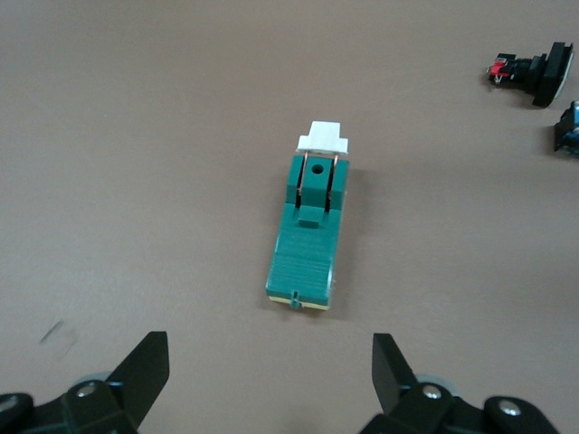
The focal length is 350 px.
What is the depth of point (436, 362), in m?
0.236
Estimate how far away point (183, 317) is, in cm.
26.2
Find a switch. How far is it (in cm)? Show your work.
Pixel: (307, 234)
Edges: (296, 308), (321, 121)
Apparent size = sqrt((321 - 296)**2 + (308 - 121)**2) = 189 px
Actual size ~ 14.3 cm
Depth = focal length * actual size / apparent size = 350 * 14.3 / 189 = 26.5 cm
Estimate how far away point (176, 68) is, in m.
0.398
